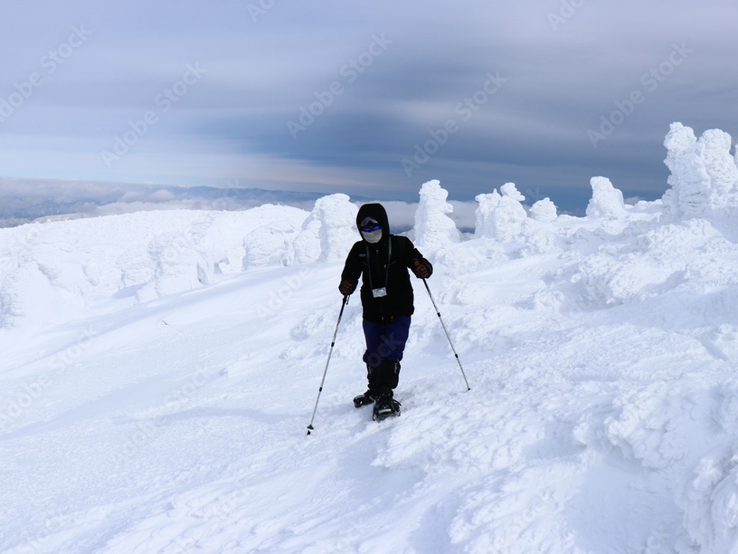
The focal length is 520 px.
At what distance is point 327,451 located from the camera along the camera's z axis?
6393 mm

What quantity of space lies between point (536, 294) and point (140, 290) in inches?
2009

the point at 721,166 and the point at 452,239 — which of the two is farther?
the point at 452,239

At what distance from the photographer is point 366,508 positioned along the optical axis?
4.99 meters

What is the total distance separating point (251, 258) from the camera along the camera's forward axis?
5545 centimetres

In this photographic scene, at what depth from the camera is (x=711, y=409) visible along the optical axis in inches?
168

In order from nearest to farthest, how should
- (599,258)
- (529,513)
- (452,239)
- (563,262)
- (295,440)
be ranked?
1. (529,513)
2. (295,440)
3. (599,258)
4. (563,262)
5. (452,239)

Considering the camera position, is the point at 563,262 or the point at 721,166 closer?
the point at 563,262

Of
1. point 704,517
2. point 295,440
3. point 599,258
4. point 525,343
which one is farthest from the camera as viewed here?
point 599,258

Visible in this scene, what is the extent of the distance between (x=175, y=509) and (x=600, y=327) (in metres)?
6.77

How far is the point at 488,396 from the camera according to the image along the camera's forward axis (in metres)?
6.39

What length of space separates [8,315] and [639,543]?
44830mm

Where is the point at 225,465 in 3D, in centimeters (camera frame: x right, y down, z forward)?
(-185, 245, 687)

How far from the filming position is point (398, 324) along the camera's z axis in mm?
6893

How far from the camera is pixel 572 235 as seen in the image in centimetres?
2814

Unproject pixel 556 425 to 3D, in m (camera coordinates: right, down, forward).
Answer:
(1.87, 1.48, 5.10)

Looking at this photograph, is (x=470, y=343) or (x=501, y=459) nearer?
(x=501, y=459)

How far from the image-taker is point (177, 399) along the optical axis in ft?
38.5

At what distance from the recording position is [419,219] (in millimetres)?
51511

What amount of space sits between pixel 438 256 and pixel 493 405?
1518 cm

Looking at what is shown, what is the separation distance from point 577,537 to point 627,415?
1.23m

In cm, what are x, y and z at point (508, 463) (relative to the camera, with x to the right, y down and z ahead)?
(132, 174, 485)

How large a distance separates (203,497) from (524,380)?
13.4 ft
